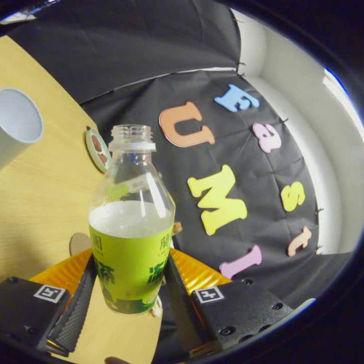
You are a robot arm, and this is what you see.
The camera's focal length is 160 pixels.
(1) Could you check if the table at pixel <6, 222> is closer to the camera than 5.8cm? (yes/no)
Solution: No
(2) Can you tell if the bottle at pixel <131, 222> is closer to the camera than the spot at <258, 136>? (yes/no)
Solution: Yes
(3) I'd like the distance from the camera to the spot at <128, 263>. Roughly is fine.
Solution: It's roughly 8cm from the lens.
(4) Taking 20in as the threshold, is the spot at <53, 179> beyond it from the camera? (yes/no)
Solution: No
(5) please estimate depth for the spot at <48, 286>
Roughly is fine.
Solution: The depth is 4cm.
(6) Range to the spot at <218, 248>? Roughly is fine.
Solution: Roughly 77cm from the viewpoint.
